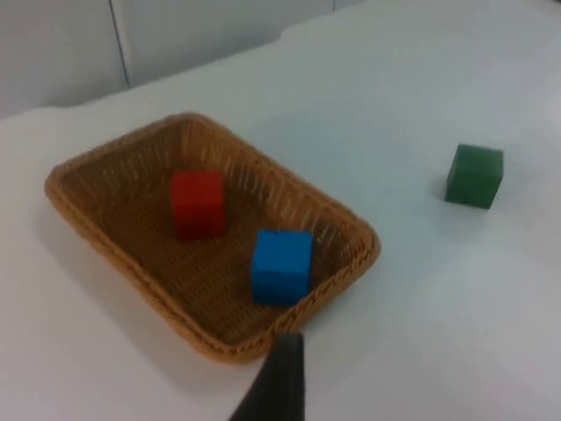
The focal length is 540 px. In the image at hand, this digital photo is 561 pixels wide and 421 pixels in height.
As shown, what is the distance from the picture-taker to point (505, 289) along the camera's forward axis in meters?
0.52

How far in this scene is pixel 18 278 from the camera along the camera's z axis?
0.52m

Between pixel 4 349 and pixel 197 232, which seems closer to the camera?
pixel 4 349

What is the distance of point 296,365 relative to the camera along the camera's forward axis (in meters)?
0.10

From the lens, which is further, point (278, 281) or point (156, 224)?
point (156, 224)

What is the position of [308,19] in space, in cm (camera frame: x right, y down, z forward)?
(4.3, -34.6, 93.6)

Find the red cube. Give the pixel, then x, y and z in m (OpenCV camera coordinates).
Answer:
(197,203), at (-0.081, -0.015, 0.507)

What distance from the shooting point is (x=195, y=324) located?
16.13 inches

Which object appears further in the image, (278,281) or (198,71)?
(198,71)

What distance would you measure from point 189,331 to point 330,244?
173 millimetres

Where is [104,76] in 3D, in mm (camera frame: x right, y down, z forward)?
(-250, -200, 756)

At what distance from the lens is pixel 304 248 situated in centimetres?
46.9

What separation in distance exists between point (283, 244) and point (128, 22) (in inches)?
17.37

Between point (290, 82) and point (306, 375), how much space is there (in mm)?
473

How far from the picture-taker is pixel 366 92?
0.77 metres

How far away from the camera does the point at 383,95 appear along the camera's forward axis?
0.77 meters

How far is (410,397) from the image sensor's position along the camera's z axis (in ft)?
1.44

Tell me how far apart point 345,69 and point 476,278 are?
0.42 metres
